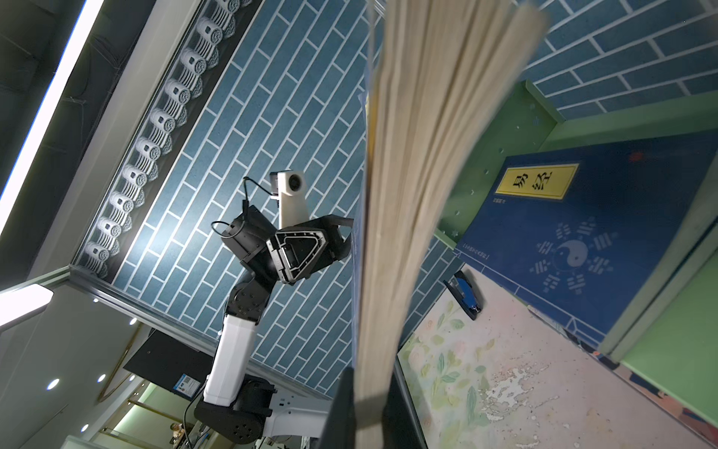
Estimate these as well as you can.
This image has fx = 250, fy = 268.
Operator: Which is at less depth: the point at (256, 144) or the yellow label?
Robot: yellow label
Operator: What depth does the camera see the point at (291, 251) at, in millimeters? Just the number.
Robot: 311
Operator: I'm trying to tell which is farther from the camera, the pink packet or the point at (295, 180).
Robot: not visible
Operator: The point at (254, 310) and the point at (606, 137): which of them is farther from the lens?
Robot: point at (254, 310)
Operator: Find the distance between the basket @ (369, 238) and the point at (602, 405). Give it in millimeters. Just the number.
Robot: not visible
